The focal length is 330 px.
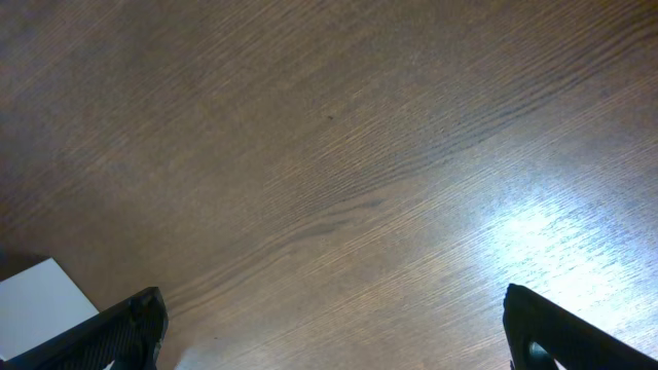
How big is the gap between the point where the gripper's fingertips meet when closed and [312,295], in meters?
0.26

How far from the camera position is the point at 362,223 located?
322 millimetres

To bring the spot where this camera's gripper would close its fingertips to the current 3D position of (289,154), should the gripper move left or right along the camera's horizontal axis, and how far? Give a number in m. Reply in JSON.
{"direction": "left", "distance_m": 0.034}

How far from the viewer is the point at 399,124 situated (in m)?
0.30

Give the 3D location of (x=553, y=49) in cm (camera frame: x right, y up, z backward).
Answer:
(19.2, 11.3, -27.8)

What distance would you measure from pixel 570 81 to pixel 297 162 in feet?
0.81

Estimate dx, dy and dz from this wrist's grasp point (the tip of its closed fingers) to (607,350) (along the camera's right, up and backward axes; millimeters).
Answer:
(52, 4, 33)

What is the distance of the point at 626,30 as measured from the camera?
0.27 meters

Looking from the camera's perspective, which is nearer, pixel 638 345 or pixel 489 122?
pixel 489 122

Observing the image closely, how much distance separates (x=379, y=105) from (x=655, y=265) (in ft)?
0.98

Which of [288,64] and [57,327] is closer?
[288,64]

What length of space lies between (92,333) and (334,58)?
27.1cm

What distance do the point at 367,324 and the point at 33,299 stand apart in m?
0.34

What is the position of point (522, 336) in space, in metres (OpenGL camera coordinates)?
(0.051, -0.039, -0.085)

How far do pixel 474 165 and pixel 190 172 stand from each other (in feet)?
0.88

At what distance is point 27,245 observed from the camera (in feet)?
1.16

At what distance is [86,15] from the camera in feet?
0.98

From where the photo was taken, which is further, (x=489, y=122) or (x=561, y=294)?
(x=561, y=294)

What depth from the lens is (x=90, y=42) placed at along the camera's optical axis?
1.001 ft

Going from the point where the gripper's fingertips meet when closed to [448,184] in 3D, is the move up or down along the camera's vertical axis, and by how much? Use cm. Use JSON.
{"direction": "up", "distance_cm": 3.4}

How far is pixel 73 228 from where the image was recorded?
346 mm

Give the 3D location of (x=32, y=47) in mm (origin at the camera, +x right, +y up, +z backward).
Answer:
(-275, 128, -310)

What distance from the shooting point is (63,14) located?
0.30m

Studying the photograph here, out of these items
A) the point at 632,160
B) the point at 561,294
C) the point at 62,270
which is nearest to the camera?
the point at 632,160

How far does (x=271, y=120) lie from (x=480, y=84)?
0.614 feet

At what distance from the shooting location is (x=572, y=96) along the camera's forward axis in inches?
11.20

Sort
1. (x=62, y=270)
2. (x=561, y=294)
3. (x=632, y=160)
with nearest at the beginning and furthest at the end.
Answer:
(x=632, y=160) → (x=561, y=294) → (x=62, y=270)
